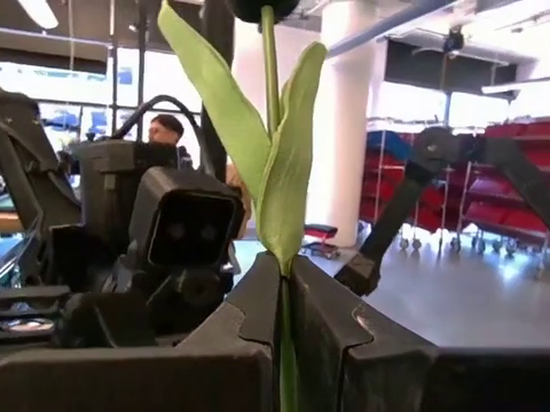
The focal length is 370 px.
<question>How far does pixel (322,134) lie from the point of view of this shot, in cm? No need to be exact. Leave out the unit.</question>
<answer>457</answer>
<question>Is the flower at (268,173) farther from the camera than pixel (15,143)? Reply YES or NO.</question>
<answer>NO</answer>
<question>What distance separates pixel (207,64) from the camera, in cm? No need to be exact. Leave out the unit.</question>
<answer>11</answer>
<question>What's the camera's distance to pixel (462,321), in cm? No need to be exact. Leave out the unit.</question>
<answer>287</answer>
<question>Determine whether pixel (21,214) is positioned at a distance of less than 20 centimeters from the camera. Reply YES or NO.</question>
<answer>NO</answer>
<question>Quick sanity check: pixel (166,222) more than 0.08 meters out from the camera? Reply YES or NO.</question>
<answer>YES</answer>
